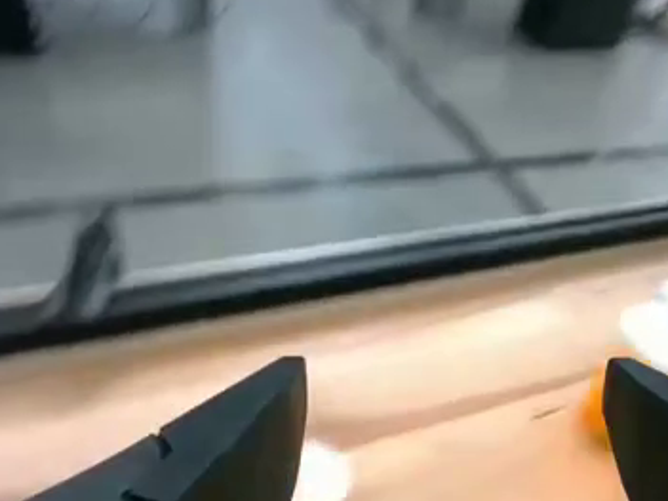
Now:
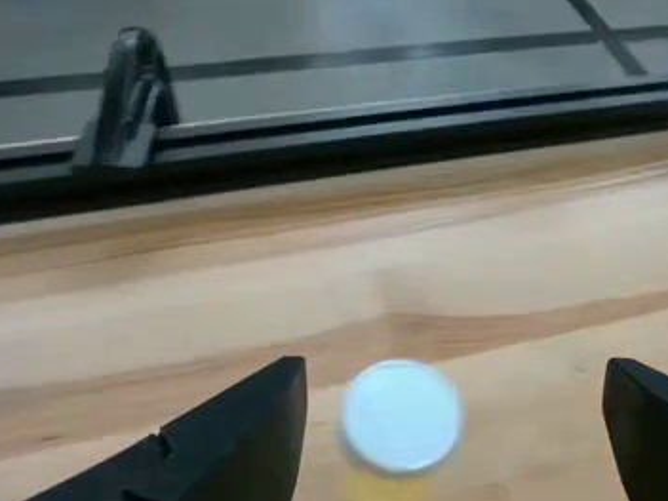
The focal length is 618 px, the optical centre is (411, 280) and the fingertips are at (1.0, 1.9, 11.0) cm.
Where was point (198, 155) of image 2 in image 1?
[148, 302]
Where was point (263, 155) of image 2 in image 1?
[201, 299]
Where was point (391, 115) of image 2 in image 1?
[305, 263]
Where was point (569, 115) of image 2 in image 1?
[440, 257]
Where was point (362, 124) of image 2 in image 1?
[282, 271]
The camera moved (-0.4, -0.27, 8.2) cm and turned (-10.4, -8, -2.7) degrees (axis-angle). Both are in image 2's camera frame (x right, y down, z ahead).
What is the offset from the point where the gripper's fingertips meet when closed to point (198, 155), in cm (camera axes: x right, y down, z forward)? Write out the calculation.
Match in image 1: (148, 302)
Lens distortion: small
Without the rotation = (148, 302) rotated by (10.4, 8, 2.7) degrees = (244, 181)
Parallax in x = 244 - 198 = 46 px
Pixels from centre = 244 - 411 = -167 px
Depth = (focal length · move right - pixels from centre · move ahead) / parallax = (618 · (-0.4) - (-167) · 8.2) / 46 = (-247.2 - (-1369.4)) / 46 = 1122.2 / 46 = 24.4 cm
Right of the camera = (x - centre x) · depth / focal length = (198 - 411) · 24.4 / 618 = -8.4 cm
Down from the camera = (y - centre y) · depth / focal length = (155 - 280) · 24.4 / 618 = -4.9 cm
Offset = (right, down, depth) - fingertips = (-8.4, -4.9, 24.4) - (1.0, 1.9, 11.0) = (-9.4, -6.8, 13.4) cm
If I closed now, would that point be between the fingertips? no
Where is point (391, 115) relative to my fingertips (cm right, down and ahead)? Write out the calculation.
Match in image 1: (305, 263)
Lens distortion: small
Without the rotation = (305, 263) rotated by (10.4, 8, 2.7) degrees = (395, 147)
Parallax in y = 147 - 115 = 32 px
Pixels from centre = 147 - 280 = -133 px
Depth = (focal length · move down - pixels from centre · move ahead) / parallax = (618 · (-0.27) - (-133) · 8.2) / 32 = (-166.86 - (-1090.6)) / 32 = 923.74 / 32 = 28.9 cm
Right of the camera = (x - centre x) · depth / focal length = (391 - 411) · 28.9 / 618 = -0.9 cm
Down from the camera = (y - centre y) · depth / focal length = (115 - 280) · 28.9 / 618 = -7.7 cm
Offset = (right, down, depth) - fingertips = (-0.9, -7.7, 28.9) - (1.0, 1.9, 11.0) = (-1.9, -9.6, 17.9) cm
If I closed now, would that point be between the fingertips? no
